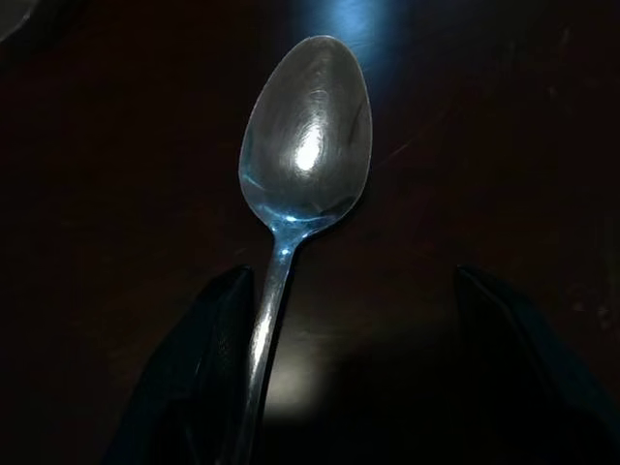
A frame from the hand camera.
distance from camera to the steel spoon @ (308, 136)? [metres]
The camera is 0.111 m from the steel spoon @ (308, 136).
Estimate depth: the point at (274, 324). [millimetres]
Maybe 100 mm.
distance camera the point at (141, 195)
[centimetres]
The depth is 12.0 cm.
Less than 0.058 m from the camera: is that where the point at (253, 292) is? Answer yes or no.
no
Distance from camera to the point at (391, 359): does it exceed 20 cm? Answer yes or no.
no
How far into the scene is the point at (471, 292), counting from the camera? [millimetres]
Its depth is about 90 mm.
